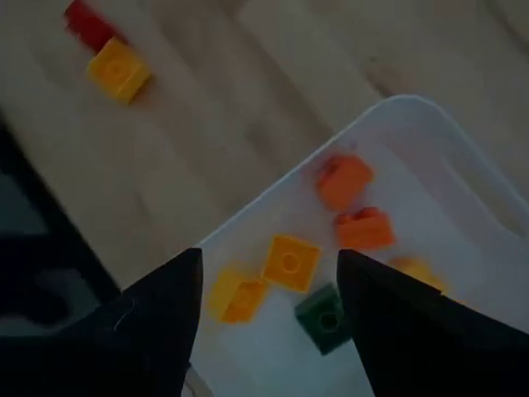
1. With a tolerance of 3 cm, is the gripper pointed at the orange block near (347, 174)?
No
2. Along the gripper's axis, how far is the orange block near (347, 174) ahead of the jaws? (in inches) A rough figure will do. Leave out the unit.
5
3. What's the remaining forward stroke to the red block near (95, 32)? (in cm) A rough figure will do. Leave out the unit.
18
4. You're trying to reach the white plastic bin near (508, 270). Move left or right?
right
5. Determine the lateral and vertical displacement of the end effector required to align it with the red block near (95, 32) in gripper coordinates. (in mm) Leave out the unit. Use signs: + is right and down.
[-113, -79]
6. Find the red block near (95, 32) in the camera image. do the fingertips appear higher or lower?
Lower
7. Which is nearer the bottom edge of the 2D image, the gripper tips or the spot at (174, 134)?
The gripper tips
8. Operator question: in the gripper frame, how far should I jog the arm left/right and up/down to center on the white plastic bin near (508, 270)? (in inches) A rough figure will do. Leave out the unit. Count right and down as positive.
[7, 3]
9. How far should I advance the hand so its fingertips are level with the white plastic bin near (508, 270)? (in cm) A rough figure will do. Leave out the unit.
11
